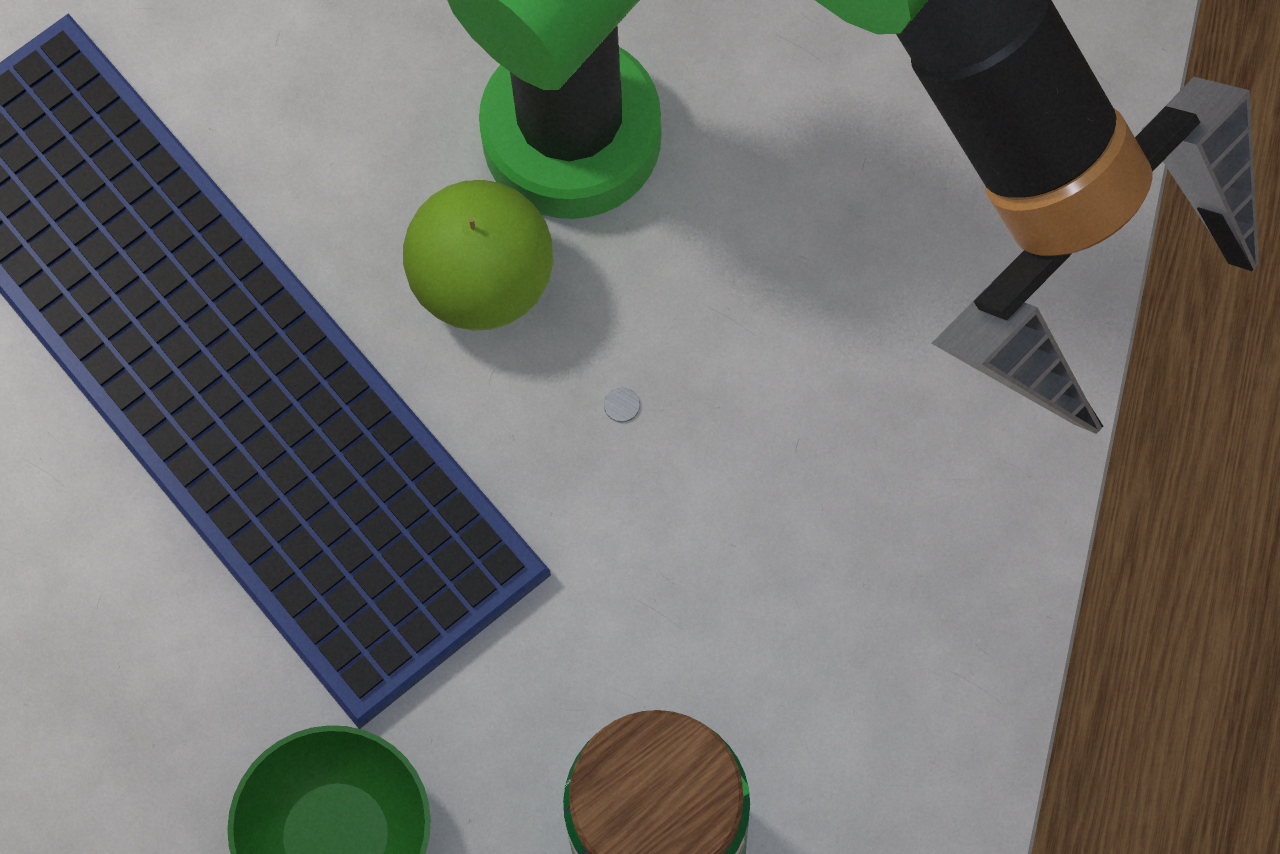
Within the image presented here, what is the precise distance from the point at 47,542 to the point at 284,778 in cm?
19.0

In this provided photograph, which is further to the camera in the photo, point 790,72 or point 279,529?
point 790,72

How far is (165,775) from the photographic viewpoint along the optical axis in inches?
57.53

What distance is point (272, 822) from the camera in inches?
56.85

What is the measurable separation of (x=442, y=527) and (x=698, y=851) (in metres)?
0.263

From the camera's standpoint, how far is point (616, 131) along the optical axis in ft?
5.047

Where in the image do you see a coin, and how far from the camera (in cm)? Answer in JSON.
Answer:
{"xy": [621, 405], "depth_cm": 152.2}

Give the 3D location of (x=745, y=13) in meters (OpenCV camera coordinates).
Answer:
(0.060, -0.237, 1.602)

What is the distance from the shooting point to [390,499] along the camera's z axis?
1.494 meters

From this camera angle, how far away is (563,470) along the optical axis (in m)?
1.513

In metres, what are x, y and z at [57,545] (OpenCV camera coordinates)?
(-0.313, 0.064, 1.504)

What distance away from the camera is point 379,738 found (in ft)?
4.705

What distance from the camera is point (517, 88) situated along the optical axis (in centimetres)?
148.3

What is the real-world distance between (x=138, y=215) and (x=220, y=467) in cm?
15.8

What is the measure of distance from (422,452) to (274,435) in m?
0.081

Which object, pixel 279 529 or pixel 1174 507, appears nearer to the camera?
pixel 279 529

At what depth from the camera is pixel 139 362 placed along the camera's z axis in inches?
59.84

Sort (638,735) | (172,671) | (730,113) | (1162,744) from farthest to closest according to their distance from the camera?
(1162,744)
(730,113)
(172,671)
(638,735)
